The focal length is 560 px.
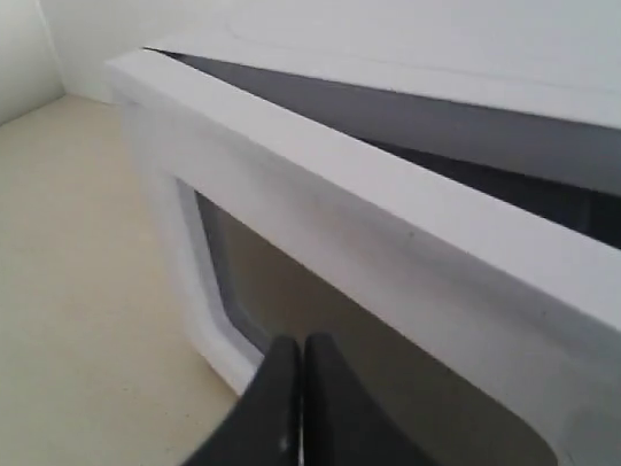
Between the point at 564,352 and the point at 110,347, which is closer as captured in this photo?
the point at 564,352

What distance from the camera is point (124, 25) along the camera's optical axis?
2.656 ft

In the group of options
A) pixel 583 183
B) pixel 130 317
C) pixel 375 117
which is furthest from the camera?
pixel 130 317

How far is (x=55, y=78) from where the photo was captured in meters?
1.005

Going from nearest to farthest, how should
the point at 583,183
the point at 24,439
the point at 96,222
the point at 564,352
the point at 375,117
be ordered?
the point at 564,352 < the point at 583,183 < the point at 375,117 < the point at 24,439 < the point at 96,222

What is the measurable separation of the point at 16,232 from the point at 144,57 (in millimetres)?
429

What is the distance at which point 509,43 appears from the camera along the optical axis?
29.5 cm

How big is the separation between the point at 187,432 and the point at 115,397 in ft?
0.247

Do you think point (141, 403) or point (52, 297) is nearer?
point (141, 403)

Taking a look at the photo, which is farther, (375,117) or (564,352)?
(375,117)

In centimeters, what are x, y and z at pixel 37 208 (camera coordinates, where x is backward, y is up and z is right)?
(-71.7, 3.1, -34.6)

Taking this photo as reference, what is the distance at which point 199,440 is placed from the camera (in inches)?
16.23

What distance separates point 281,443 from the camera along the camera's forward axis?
0.253 feet

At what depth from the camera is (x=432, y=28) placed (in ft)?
1.080

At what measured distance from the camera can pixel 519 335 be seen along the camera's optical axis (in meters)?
0.162

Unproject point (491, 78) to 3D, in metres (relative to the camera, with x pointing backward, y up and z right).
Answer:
(-0.259, 0.070, 0.082)

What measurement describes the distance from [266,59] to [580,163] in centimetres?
17.1

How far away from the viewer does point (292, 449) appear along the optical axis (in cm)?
7.8

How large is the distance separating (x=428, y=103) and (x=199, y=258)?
20.4cm

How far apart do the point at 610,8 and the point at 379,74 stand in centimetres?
15.1

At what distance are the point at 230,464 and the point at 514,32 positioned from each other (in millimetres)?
298

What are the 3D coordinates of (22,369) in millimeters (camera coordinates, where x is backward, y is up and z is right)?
(-490, -117, -248)

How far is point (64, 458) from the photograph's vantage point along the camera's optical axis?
41.2 centimetres
